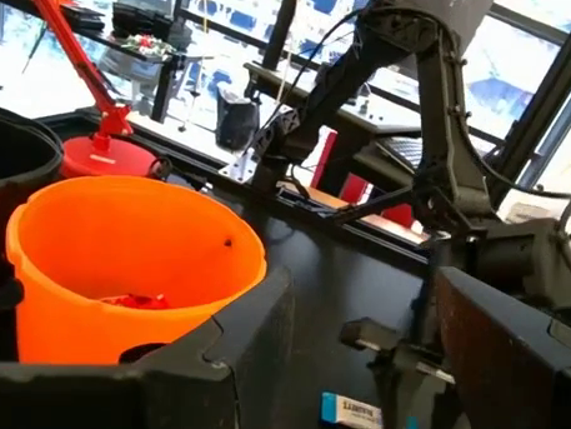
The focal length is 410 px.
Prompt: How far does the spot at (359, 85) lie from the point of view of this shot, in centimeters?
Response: 57.7 centimeters

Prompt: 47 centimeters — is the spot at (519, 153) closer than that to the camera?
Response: no

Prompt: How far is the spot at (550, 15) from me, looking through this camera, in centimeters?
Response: 277.6 centimeters

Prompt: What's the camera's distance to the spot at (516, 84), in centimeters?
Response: 298.6 centimeters

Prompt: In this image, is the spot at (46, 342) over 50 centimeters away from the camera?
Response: no

